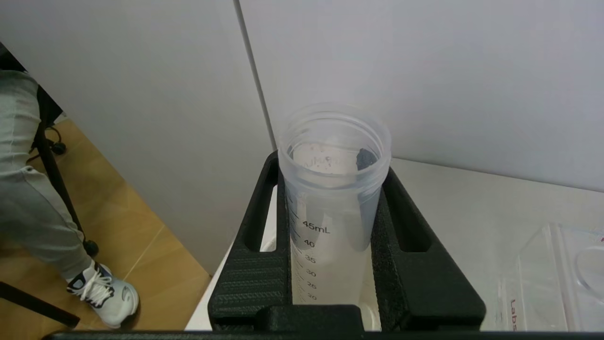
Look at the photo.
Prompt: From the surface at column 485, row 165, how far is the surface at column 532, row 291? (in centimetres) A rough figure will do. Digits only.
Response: 12

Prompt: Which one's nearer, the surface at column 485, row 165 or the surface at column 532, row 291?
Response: surface at column 532, row 291

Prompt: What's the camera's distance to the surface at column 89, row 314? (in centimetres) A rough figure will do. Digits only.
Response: 104

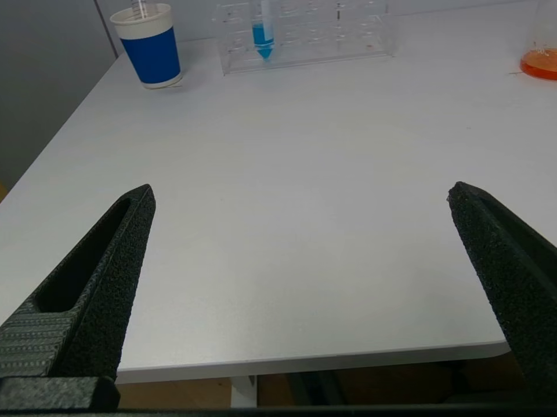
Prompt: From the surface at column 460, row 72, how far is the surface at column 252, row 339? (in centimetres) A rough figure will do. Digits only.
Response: 40

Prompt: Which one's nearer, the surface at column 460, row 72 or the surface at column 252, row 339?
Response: surface at column 252, row 339

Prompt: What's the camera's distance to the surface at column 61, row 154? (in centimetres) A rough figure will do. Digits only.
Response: 41

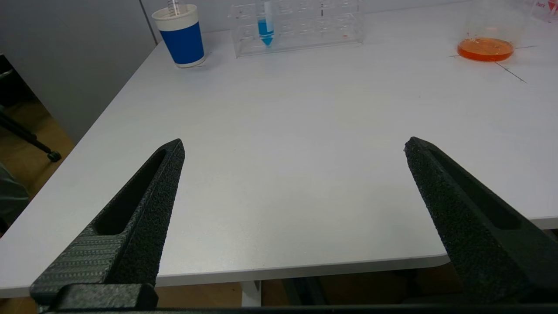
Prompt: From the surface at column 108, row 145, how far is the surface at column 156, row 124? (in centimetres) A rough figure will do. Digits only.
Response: 6

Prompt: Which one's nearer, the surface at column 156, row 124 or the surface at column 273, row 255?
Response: surface at column 273, row 255

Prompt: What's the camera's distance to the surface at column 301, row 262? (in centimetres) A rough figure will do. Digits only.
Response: 22

